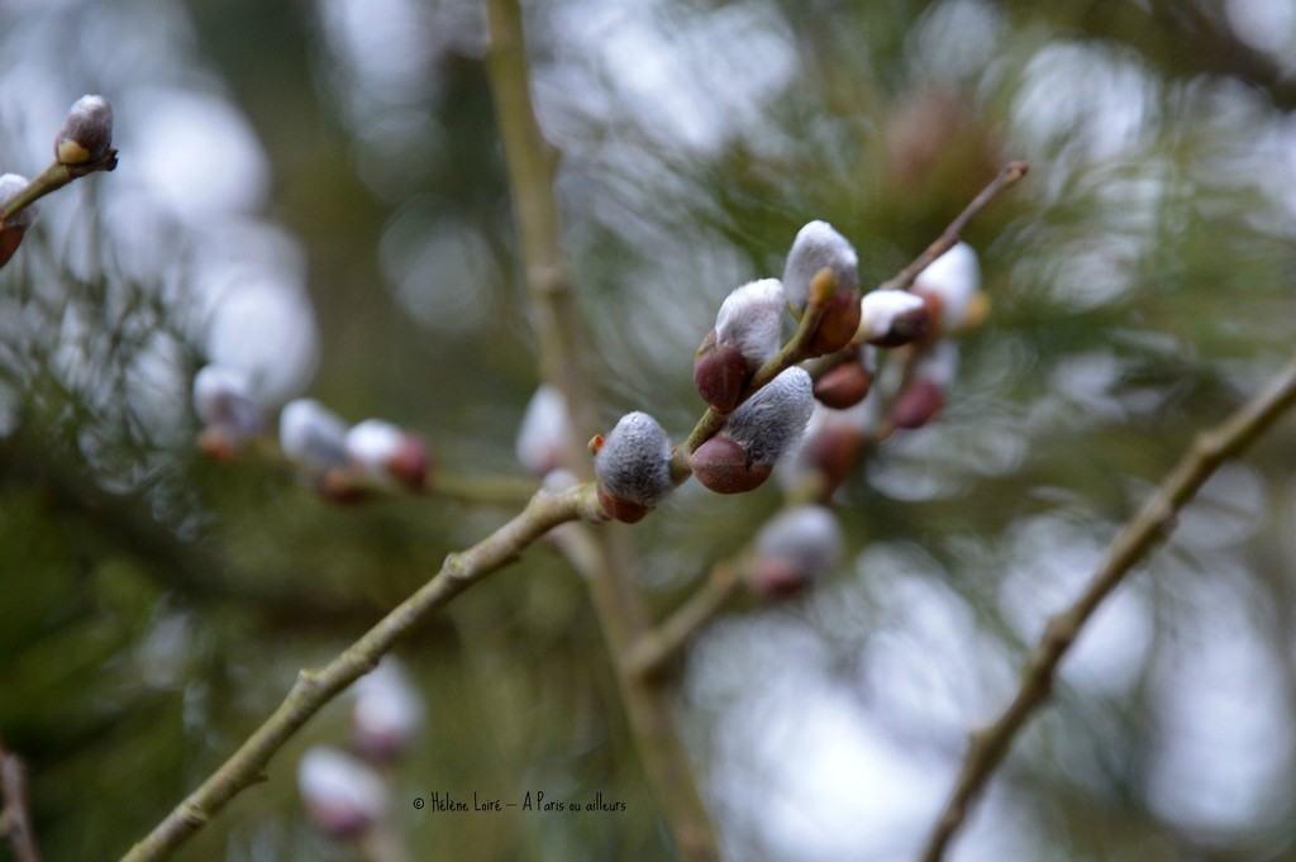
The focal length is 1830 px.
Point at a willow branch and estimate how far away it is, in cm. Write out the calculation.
Location: (958, 225)
Edge pixels: (882, 289), (1024, 162)
Size in the image = √((1024 - 882)² + (289 - 162)²) = 191 px
Actual size ≈ 1.6 cm
Distance = focal length · actual size / size in the image = 1830 · 1.6 / 191 = 15.3 cm
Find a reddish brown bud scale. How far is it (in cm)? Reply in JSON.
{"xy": [719, 374], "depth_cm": 14.2}
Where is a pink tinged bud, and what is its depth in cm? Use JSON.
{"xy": [633, 467], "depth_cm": 14.3}
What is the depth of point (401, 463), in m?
0.219
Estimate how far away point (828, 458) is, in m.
0.222
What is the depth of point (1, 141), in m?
0.226
